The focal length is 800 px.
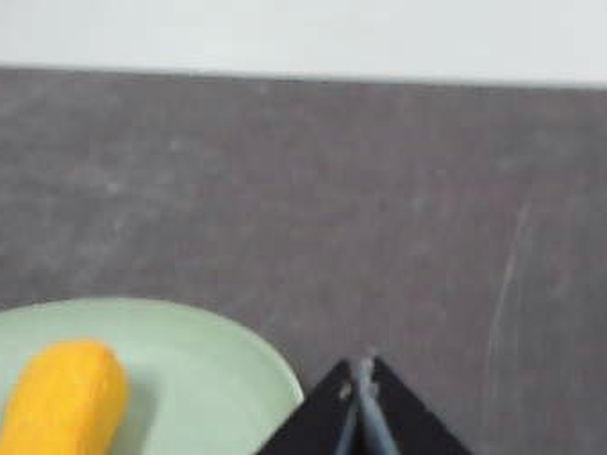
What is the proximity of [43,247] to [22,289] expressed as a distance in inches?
1.87

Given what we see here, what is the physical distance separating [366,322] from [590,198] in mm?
213

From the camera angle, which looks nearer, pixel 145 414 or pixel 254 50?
pixel 145 414

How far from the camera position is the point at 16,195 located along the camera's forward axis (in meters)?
0.563

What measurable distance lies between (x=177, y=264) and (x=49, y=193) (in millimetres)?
143

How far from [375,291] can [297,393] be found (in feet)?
0.408

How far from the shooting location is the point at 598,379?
1.194 feet

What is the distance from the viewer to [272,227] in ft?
1.677

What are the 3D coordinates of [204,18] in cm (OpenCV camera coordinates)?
(-9.6, -20.4, 79.5)

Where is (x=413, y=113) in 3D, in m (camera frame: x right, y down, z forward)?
(0.096, -0.100, 0.697)

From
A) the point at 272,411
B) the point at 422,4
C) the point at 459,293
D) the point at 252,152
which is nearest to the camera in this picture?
the point at 272,411

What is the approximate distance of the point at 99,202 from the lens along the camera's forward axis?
0.551 metres

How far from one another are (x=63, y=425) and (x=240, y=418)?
0.075m

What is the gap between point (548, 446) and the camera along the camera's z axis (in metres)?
0.327

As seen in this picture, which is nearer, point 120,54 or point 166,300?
point 166,300

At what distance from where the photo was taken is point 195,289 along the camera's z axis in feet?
1.470

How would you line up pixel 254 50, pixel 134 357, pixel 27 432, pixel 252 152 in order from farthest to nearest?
1. pixel 254 50
2. pixel 252 152
3. pixel 134 357
4. pixel 27 432

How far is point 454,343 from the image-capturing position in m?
0.393

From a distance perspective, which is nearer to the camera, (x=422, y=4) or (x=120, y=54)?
(x=422, y=4)

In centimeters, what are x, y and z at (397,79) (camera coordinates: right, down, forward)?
(9.2, -14.6, 78.7)

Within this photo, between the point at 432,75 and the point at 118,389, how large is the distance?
53.6 cm

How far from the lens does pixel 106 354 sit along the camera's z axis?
33.7 centimetres

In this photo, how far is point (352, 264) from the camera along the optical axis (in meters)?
0.466
